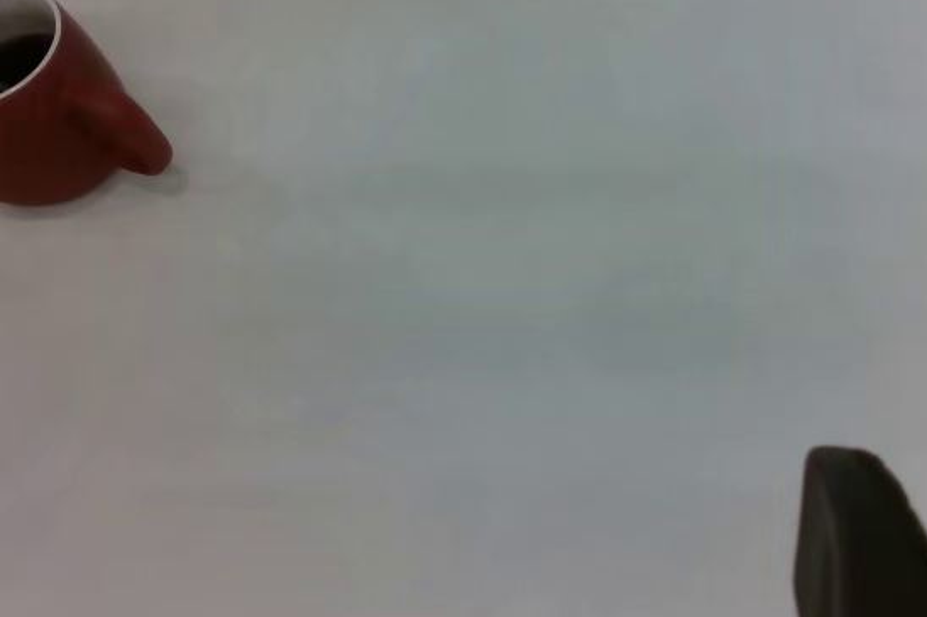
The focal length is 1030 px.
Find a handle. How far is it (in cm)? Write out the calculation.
Position in the image: (107, 110)
Edge pixels: (103, 141), (140, 106)
Size in pixels = √((140 - 103)² + (141 - 106)²) = 51 px
Real size ≈ 2.5 cm
Distance = focal length · real size / size in pixels = 1030 · 2.5 / 51 = 50.5 cm
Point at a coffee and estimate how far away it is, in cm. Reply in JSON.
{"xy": [24, 51], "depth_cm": 51.6}
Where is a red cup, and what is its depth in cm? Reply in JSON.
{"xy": [73, 127], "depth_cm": 49.7}
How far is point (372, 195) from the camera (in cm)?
55.6
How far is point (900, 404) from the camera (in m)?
0.496
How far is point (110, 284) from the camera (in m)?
0.530
